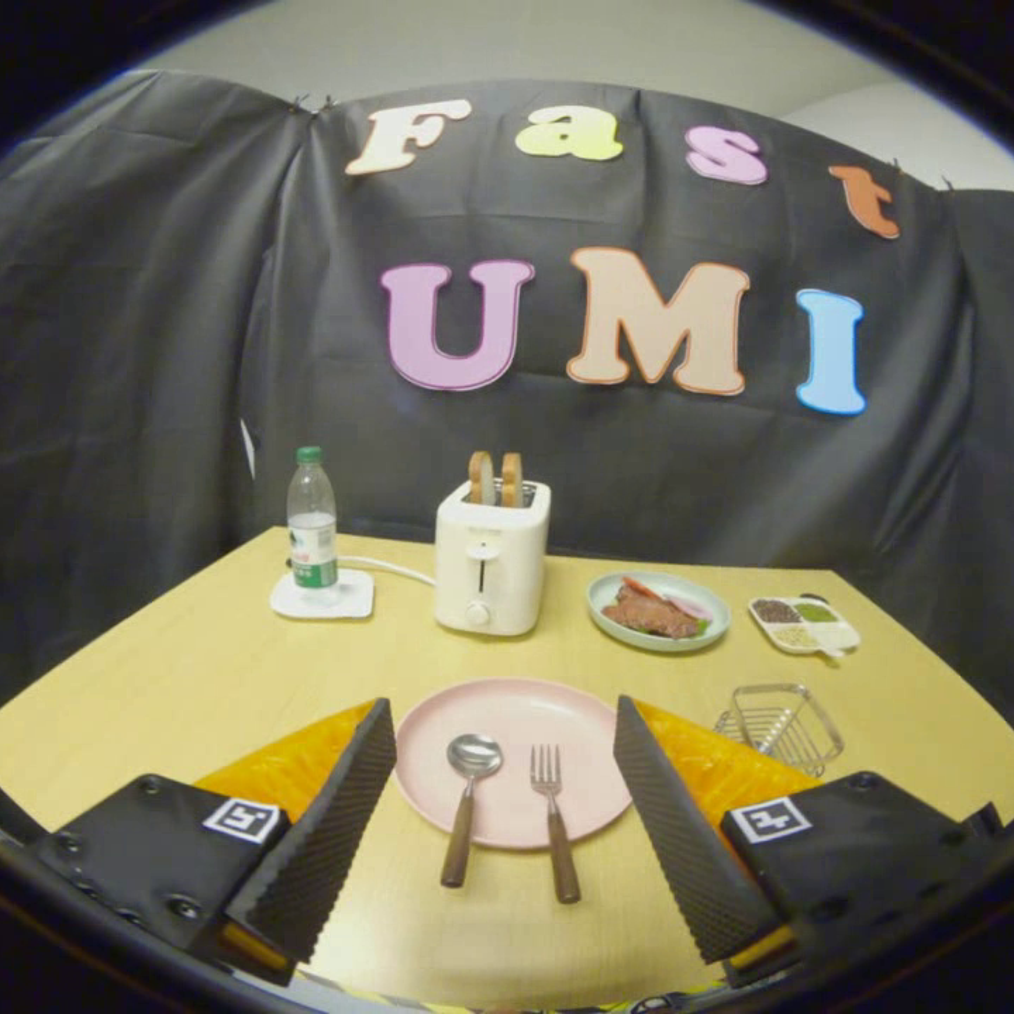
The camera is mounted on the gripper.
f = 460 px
The direct distance between the pink plate at (526,713) and the spoon at (475,755) works out to 7.6 cm.
For the pink plate versus the spoon at (475,755), closer to the camera is the spoon.
The white toaster is roughly 12.1 cm across.
